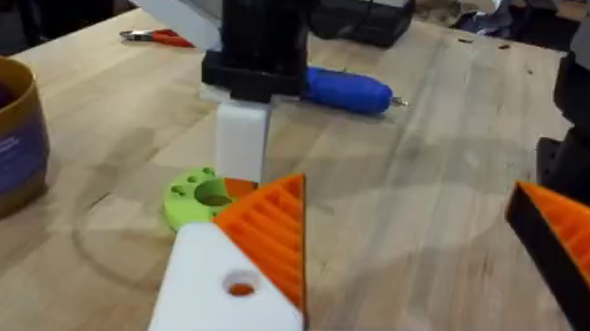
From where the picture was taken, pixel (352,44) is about 79.8 cm away.
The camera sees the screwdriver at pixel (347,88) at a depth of 57.2 cm.
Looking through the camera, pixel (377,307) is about 34.7 cm away.
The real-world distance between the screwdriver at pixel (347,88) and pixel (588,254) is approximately 43.2 cm.
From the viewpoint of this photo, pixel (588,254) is 16.0 cm away.
